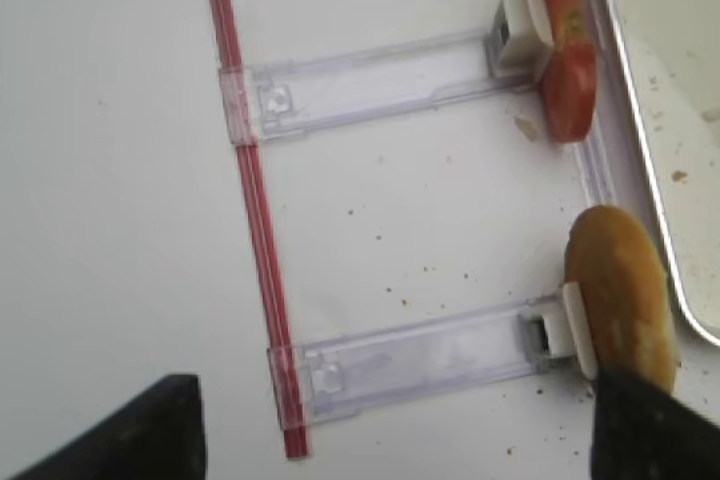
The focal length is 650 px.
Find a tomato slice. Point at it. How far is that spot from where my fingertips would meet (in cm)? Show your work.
Where the fingertips would meet: pixel (400, 417), depth ≈ 12.1 cm
Tomato slice: pixel (570, 84), depth ≈ 27.5 cm
Ahead = object depth - fingertip depth = 27.5 - 12.1 = 15.4 cm
Right of the fingertips ≈ 7.2 cm
Down from the fingertips ≈ -10.4 cm
Straight-line distance = sqrt(ahead^2 + right^2 + down^2) = sqrt(15.4^2 + 7.2^2 + (-10.4)^2) = 19.9 cm
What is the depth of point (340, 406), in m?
0.31
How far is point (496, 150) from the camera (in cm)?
32.4
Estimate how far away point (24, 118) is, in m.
0.33
